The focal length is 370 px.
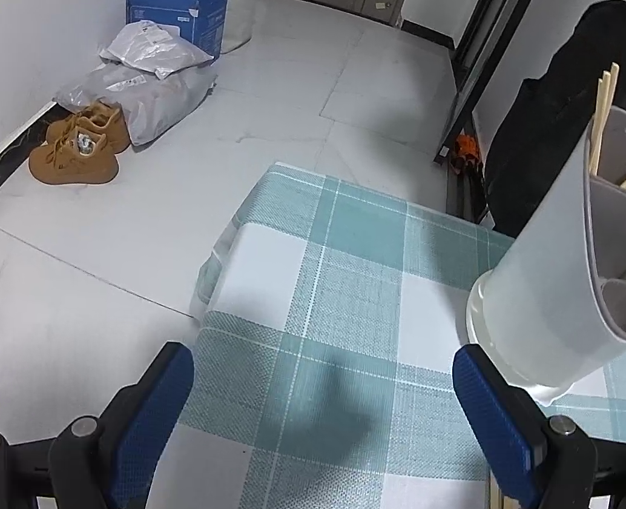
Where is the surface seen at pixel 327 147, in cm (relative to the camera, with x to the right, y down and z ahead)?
(4.0, -30.7, 104.6)

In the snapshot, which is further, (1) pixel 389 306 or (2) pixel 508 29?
(2) pixel 508 29

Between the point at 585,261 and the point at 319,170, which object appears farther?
the point at 319,170

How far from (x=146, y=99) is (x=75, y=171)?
25.8 centimetres

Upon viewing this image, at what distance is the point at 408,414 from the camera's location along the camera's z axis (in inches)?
8.02

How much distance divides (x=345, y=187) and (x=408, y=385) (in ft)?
0.56

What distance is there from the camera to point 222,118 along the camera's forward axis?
102.9cm

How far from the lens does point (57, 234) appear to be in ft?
2.22

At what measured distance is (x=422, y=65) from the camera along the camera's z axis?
1.69 meters

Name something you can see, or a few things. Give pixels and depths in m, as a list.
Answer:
- floor (310, 82): 1.278 m

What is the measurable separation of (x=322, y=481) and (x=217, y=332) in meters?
0.10

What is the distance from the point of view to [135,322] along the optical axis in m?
0.62

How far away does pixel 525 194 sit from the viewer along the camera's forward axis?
0.50 meters

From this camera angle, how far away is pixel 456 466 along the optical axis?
0.614ft

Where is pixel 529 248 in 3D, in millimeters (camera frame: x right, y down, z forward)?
(125, -3, 191)

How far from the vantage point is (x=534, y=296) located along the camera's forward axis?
0.18 metres

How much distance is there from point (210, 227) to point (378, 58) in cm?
130.3

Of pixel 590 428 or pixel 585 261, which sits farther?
pixel 590 428
